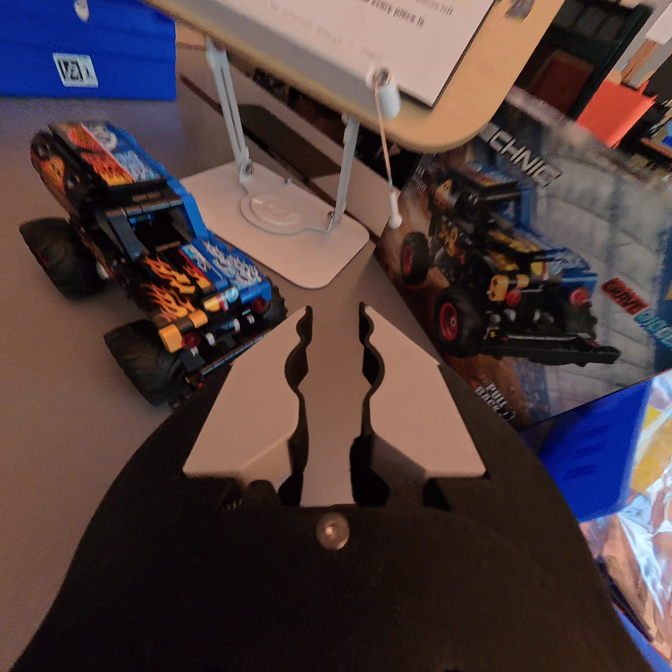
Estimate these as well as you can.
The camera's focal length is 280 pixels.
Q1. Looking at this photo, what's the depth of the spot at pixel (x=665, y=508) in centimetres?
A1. 20.7 cm

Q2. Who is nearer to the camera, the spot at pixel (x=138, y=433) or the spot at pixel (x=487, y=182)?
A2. the spot at pixel (x=138, y=433)

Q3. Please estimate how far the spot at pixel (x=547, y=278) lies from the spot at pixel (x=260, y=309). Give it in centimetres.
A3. 20.5 cm

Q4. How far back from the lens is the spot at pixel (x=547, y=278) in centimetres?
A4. 20.2 cm

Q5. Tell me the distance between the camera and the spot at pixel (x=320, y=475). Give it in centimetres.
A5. 20.3 cm

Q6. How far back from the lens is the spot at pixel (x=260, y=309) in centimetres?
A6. 19.3 cm

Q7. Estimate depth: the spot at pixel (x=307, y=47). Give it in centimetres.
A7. 19.1 cm

